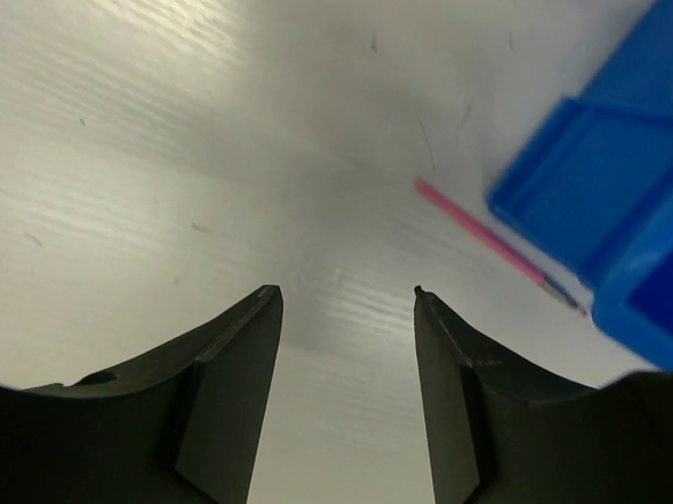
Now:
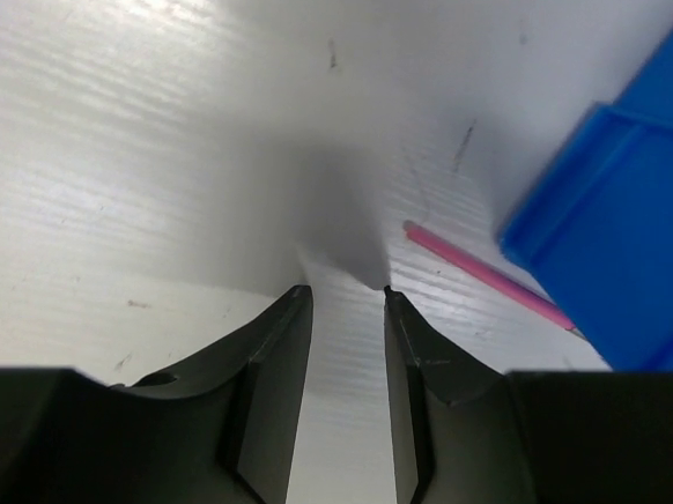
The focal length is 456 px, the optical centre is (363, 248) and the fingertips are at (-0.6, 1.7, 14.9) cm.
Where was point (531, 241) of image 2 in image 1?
[513, 201]
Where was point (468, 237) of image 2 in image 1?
[464, 194]
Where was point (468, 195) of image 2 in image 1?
[466, 159]
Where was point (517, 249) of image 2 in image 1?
[502, 206]
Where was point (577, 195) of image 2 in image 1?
[548, 161]
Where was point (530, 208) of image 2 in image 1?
[513, 174]
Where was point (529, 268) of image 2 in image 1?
[511, 223]
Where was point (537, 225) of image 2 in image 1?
[517, 186]
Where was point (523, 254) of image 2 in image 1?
[507, 211]
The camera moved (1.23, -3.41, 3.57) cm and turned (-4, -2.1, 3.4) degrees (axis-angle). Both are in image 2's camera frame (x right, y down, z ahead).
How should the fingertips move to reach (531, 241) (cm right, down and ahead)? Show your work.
In image 1: (513, 201)
Lens distortion: small
Without the rotation = (513, 201) rotated by (4, 2.1, -3.4) degrees = (529, 158)
Disparity in y = 158 − 241 = -83 px
Pixels from centre = 158 − 248 = -90 px
Depth = (focal length × move down − pixels from centre × move ahead) ÷ disparity = (456 × (-3.41) − (-90) × 3.57) ÷ (-83) = (-1554.96 − (-321.3)) ÷ (-83) = -1233.66 ÷ (-83) = 14.9 cm
Right of the camera = (x − centre x) × depth ÷ focal length = (531 − 363) × 14.9 ÷ 456 = 5.5 cm
Down from the camera = (y − centre y) × depth ÷ focal length = (241 − 248) × 14.9 ÷ 456 = -0.2 cm
From the fingertips = (right, down, depth) − fingertips = (5.5, -0.2, 14.9) − (-0.6, 1.7, 14.9) = (6.1, -1.9, 0.0) cm
Between the fingers? no
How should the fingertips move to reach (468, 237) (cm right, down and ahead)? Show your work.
In image 1: (464, 194)
Lens distortion: small
Without the rotation = (464, 194) rotated by (4, 2.1, -3.4) degrees = (479, 154)
Disparity in y = 154 − 237 = -83 px
Pixels from centre = 154 − 248 = -94 px
Depth = (focal length × move down − pixels from centre × move ahead) ÷ disparity = (456 × (-3.41) − (-94) × 3.57) ÷ (-83) = (-1554.96 − (-335.58)) ÷ (-83) = -1219.38 ÷ (-83) = 14.7 cm
Right of the camera = (x − centre x) × depth ÷ focal length = (468 − 363) × 14.7 ÷ 456 = 3.4 cm
Down from the camera = (y − centre y) × depth ÷ focal length = (237 − 248) × 14.7 ÷ 456 = -0.4 cm
From the fingertips = (right, down, depth) − fingertips = (3.4, -0.4, 14.7) − (-0.6, 1.7, 14.9) = (4.0, -2.1, -0.2) cm
Between the fingers? maybe
